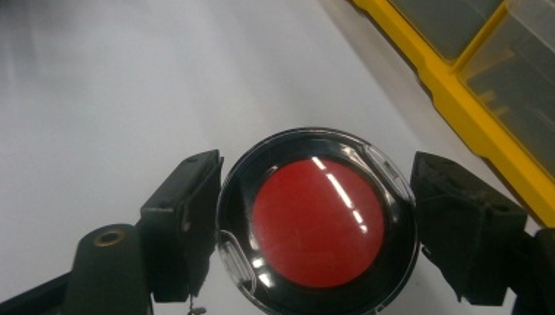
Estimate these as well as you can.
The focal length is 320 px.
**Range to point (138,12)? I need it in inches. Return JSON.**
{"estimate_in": 11.5}

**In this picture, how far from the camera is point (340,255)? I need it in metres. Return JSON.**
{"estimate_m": 0.075}

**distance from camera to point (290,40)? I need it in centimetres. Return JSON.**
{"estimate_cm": 28.4}

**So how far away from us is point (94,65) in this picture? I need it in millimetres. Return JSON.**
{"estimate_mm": 264}

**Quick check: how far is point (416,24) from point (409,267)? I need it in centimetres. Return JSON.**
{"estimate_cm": 24.0}

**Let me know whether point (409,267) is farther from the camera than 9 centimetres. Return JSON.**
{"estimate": false}

